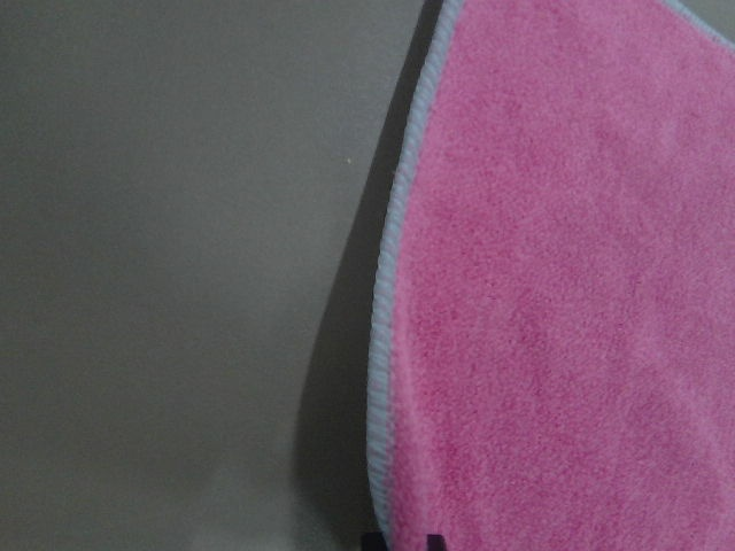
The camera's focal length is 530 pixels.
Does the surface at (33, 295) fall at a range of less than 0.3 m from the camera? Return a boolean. true
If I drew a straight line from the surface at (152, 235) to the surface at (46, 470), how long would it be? 0.064 m
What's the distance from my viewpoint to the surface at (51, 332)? 0.134 m
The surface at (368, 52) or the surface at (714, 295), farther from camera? the surface at (714, 295)
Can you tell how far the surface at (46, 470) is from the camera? 0.132 m
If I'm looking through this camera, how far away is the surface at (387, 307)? 0.161 m
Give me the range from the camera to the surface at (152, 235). 0.143 m
